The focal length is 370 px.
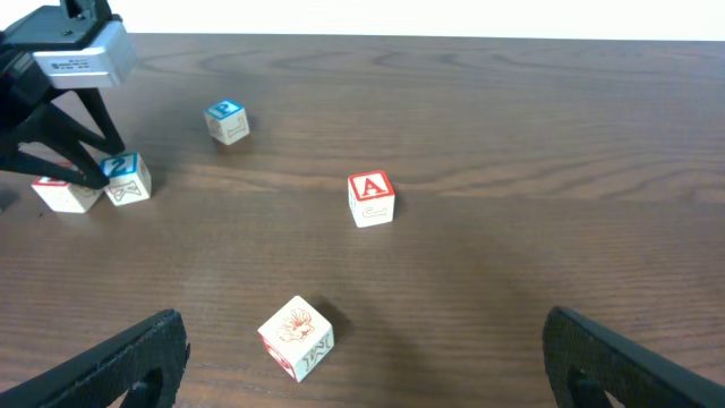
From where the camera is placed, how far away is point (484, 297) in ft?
0.823

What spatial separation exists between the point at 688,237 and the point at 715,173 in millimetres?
102

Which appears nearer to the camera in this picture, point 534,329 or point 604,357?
point 604,357

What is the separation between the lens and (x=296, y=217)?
30.2 cm

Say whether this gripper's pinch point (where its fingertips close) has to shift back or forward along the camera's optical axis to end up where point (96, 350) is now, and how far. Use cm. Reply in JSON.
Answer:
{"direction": "back", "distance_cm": 2.1}

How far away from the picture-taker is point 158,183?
0.331 m

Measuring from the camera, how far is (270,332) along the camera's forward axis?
0.203 meters

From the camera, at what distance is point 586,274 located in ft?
0.862

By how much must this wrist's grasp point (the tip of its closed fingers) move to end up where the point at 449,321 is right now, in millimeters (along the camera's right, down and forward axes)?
(59, 43, 144)

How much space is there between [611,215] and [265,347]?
0.944 feet

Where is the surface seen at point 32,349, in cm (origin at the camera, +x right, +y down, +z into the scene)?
(-20.3, 9.2, 22.7)

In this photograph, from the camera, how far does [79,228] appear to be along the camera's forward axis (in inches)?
11.61

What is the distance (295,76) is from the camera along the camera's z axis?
1.537ft

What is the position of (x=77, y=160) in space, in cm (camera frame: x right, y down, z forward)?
(-20.3, -3.0, 26.2)

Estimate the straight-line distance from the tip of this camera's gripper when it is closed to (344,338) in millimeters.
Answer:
146

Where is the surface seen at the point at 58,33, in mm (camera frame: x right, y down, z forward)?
(-175, -98, 212)

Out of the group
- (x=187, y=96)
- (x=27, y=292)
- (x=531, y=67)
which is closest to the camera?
(x=27, y=292)

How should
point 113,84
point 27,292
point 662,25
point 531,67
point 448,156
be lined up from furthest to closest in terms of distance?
point 662,25, point 531,67, point 448,156, point 27,292, point 113,84

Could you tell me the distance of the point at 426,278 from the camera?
0.262 m

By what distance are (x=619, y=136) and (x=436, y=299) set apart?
28.6cm

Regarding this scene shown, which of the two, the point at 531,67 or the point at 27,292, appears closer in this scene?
the point at 27,292

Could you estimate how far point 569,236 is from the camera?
28.8cm

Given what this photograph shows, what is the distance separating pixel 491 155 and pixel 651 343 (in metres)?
0.194

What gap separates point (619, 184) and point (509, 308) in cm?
18.0

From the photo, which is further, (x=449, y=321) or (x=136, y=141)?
(x=136, y=141)

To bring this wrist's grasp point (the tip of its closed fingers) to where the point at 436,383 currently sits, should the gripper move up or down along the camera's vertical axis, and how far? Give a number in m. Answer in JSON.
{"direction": "down", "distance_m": 0.070}
